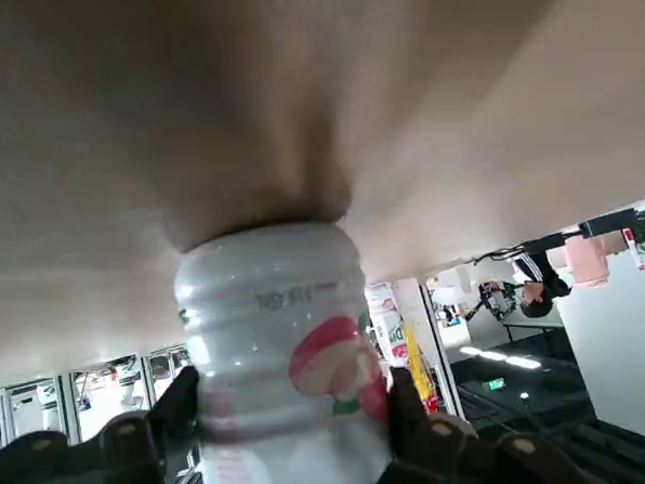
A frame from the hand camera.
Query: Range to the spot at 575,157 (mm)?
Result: Around 149mm.
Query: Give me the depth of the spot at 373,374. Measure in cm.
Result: It's about 12.7cm away.
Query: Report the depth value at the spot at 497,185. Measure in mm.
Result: About 162mm.
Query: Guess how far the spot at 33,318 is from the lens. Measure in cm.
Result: 18.4cm.
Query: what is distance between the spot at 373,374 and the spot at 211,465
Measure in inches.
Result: About 2.1in apart.
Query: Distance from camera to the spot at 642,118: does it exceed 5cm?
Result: yep
